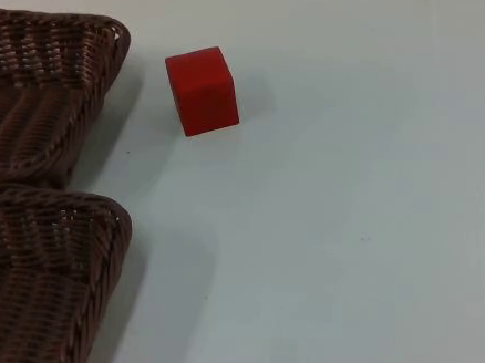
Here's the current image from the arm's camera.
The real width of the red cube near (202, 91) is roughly 5.1 cm.
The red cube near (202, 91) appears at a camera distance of 55.2 cm.
